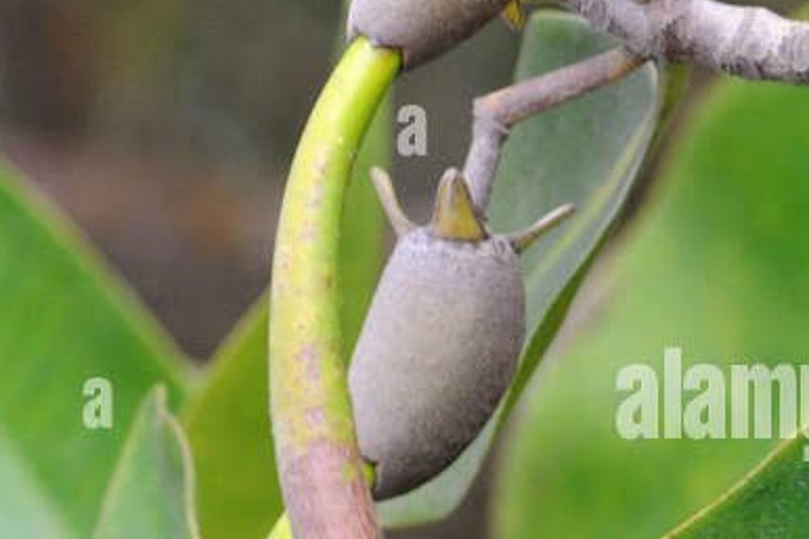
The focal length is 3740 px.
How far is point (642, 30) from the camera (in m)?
0.348
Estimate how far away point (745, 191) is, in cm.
49.3
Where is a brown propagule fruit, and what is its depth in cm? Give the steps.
Location: (439, 336)
Edges: (395, 493), (462, 175)
Size in pixels = √((462 − 395)² + (493 − 175)²) = 325 px
Physical size ≈ 2.7 cm
Depth = focal length × physical size / size in pixels = 3740 × 2.7 / 325 = 31.1 cm
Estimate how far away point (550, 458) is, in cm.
49.4
